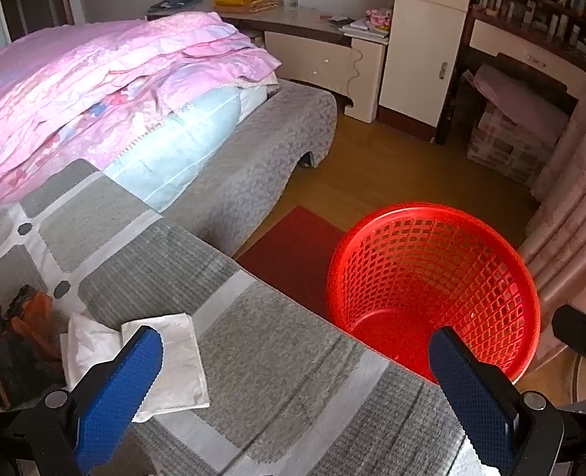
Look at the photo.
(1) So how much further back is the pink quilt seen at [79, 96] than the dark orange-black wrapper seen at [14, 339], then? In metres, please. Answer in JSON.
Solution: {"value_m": 0.471}
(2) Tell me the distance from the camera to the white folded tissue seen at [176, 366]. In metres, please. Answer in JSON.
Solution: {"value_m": 0.171}
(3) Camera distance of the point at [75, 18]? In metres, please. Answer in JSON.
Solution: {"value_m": 2.705}
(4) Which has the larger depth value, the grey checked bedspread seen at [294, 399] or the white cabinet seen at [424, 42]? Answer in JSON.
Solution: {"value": "white cabinet"}
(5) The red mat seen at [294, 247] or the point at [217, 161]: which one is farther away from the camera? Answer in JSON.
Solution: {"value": "point at [217, 161]"}
